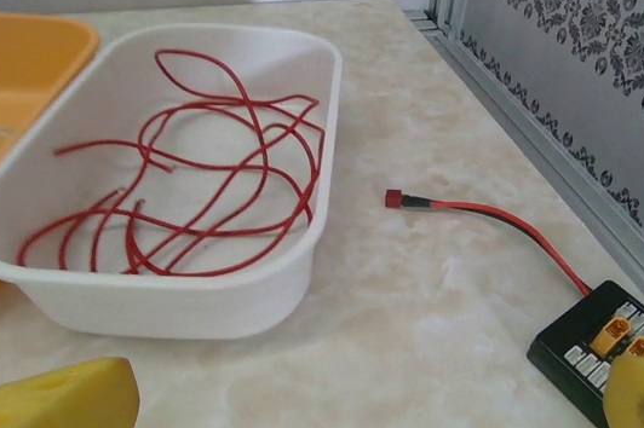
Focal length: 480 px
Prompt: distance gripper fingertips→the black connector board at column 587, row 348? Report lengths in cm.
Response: 18.1 cm

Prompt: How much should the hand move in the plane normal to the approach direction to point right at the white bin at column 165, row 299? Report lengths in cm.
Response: 8.5 cm left; 5.0 cm down

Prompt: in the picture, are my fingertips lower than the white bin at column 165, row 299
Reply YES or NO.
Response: YES

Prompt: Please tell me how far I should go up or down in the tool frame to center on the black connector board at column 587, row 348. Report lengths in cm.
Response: 9.5 cm down

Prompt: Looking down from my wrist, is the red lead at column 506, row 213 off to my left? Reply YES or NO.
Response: NO

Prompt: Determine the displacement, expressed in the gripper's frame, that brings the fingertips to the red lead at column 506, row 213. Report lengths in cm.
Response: 8.8 cm right; 6.7 cm down; 20.4 cm forward

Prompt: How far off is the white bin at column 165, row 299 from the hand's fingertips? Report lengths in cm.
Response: 13.4 cm

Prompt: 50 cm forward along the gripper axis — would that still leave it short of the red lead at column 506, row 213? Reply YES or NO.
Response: NO

